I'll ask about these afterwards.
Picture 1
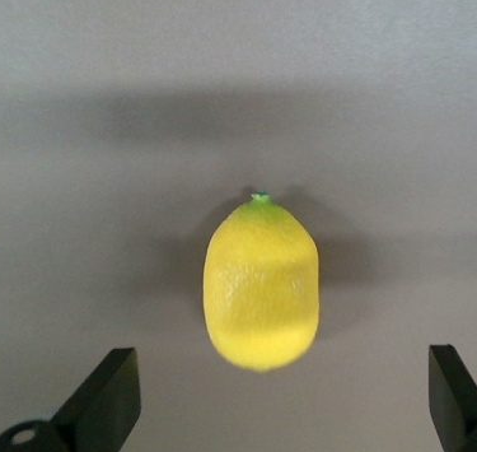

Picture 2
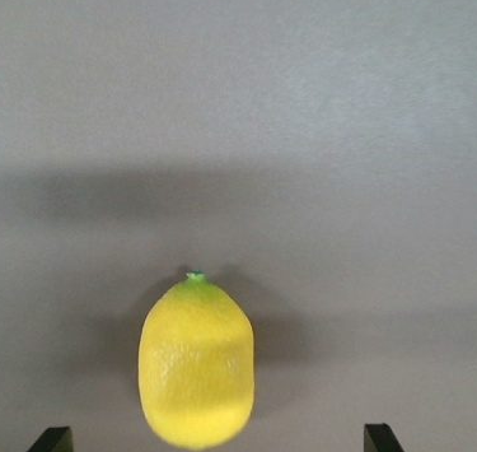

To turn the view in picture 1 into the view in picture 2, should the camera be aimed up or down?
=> up
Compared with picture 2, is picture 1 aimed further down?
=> yes
